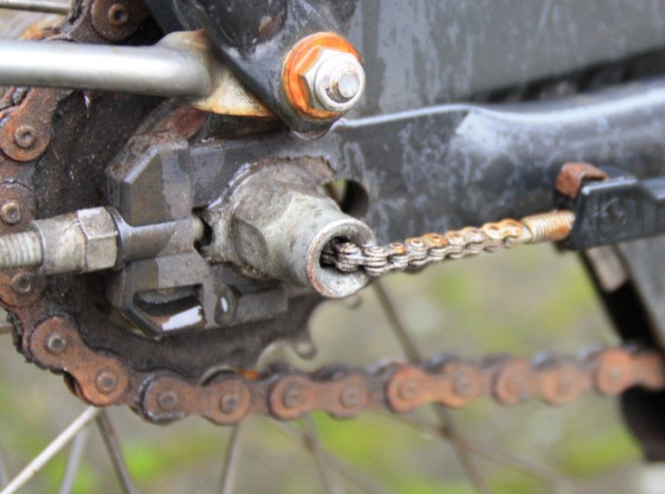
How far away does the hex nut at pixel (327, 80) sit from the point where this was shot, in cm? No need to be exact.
31
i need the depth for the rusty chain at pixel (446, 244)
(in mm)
331
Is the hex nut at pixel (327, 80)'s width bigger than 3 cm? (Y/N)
N.
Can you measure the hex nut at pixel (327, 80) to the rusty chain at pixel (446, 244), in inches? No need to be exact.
2
